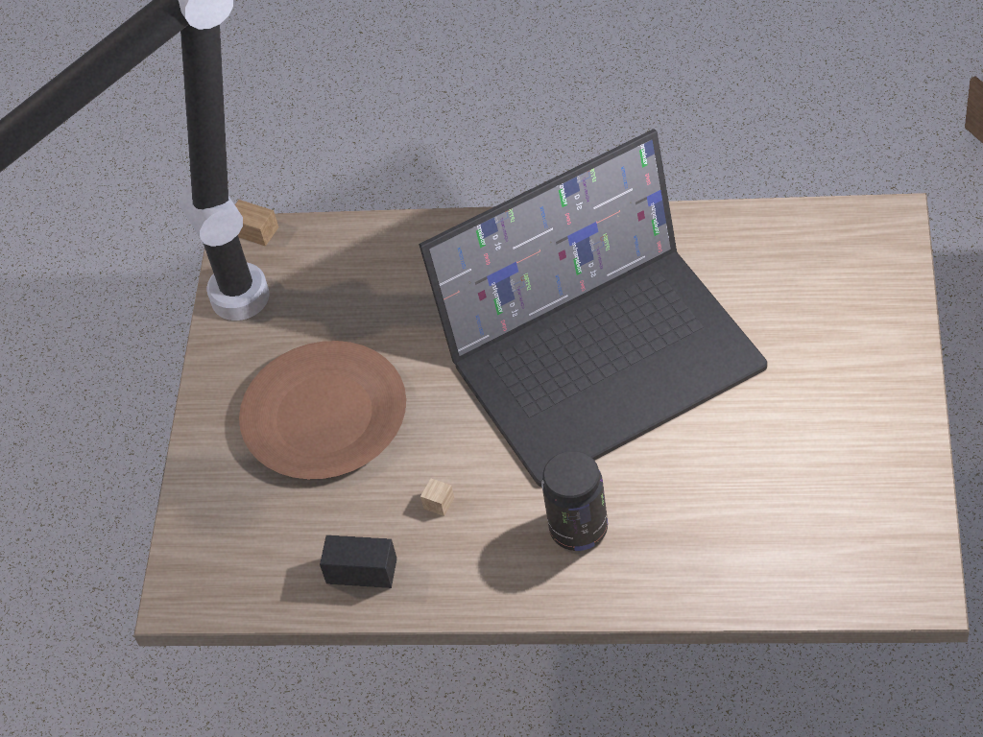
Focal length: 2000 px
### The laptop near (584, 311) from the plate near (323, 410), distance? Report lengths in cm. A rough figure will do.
roughly 37 centimetres

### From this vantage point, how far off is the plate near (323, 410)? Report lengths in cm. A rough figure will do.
roughly 261 centimetres

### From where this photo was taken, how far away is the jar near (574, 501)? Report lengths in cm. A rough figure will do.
roughly 236 centimetres

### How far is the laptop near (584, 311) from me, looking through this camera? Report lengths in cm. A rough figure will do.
roughly 265 centimetres

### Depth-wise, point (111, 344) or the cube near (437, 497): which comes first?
the cube near (437, 497)

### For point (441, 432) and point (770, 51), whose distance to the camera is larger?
point (770, 51)

